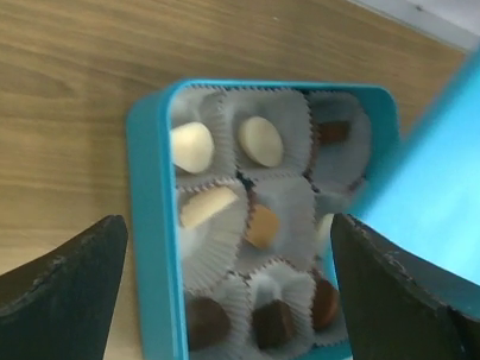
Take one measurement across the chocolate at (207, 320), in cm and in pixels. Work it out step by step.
True size ~ 3.1 cm
Edge pixels: (206, 298), (210, 346)
Size in the image = sqrt((210 - 206)**2 + (346 - 298)**2) = 48 px
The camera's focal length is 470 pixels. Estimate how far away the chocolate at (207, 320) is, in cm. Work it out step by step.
Distance = focal length * true size / size in the image = 470 * 3.1 / 48 = 30.4 cm
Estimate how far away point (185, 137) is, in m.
0.287
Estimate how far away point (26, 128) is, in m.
0.260
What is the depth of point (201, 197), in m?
0.291
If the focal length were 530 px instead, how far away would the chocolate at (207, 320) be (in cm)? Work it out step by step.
Distance = focal length * true size / size in the image = 530 * 3.1 / 48 = 34.2 cm
